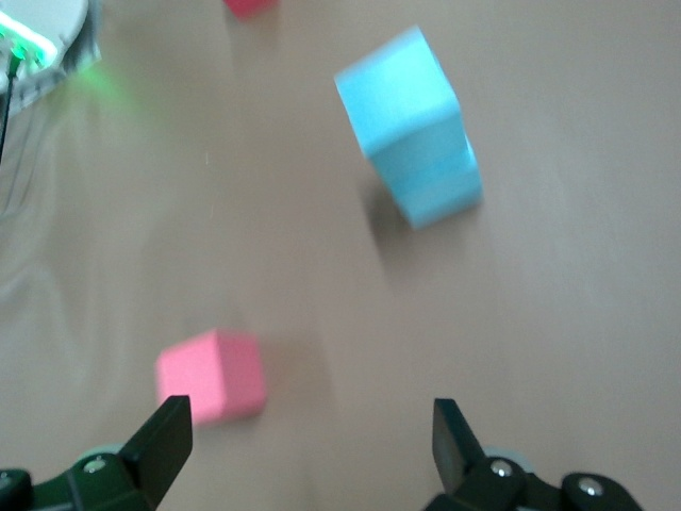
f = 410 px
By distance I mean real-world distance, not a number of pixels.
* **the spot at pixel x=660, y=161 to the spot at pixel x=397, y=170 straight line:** 19cm
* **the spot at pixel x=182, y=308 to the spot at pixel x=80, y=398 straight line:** 16cm
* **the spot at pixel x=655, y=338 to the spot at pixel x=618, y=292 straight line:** 4cm
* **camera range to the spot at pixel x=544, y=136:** 33cm
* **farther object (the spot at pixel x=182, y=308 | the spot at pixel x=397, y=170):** the spot at pixel x=182, y=308
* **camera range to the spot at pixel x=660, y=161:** 29cm
